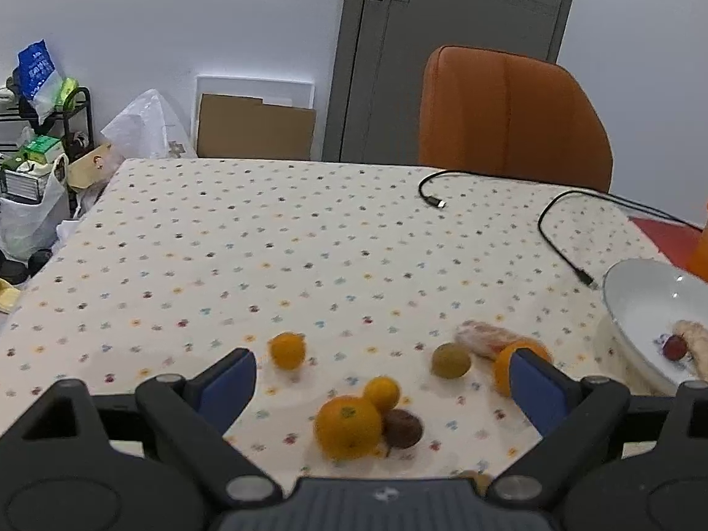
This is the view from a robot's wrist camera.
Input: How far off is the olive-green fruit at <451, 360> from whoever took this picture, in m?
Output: 0.309 m
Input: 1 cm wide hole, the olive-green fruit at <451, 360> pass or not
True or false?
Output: false
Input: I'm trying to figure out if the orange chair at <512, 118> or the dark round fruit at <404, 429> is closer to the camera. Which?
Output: the dark round fruit
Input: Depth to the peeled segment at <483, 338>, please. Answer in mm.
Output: 332 mm
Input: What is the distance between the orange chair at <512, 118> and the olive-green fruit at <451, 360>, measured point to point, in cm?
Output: 60.7 cm
